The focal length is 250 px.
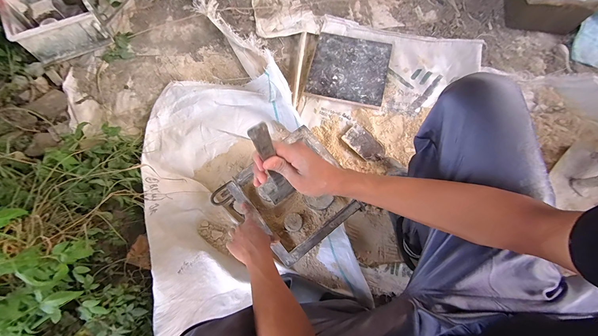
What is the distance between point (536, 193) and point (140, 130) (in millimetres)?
932

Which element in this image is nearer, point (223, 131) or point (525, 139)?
point (525, 139)

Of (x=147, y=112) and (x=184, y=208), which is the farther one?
(x=147, y=112)

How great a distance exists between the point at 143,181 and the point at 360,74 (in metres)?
0.711

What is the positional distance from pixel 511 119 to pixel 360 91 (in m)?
0.512

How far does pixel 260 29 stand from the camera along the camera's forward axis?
88.3 centimetres

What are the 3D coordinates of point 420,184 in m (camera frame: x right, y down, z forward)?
(0.160, 0.022, 0.334)

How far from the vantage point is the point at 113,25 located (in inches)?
34.90

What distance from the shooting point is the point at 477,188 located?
32.0 centimetres

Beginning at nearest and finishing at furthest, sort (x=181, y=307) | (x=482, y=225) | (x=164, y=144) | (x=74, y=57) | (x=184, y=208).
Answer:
(x=482, y=225) < (x=181, y=307) < (x=184, y=208) < (x=164, y=144) < (x=74, y=57)

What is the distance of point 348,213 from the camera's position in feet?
1.939

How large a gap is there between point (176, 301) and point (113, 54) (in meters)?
0.825

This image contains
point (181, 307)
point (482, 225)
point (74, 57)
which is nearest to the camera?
point (482, 225)

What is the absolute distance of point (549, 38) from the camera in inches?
33.49

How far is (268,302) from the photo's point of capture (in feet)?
1.052

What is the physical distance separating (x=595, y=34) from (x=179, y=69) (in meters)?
1.366

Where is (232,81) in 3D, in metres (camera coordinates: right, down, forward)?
(-0.221, -0.289, 0.842)

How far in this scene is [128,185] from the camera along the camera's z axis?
669mm

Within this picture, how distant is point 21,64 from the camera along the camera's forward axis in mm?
773

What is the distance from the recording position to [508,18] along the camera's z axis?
2.827ft

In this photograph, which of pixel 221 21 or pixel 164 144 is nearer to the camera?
pixel 164 144

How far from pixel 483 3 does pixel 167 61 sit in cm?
112.4

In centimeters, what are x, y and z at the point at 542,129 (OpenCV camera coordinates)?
(70.3, -11.0, 73.0)
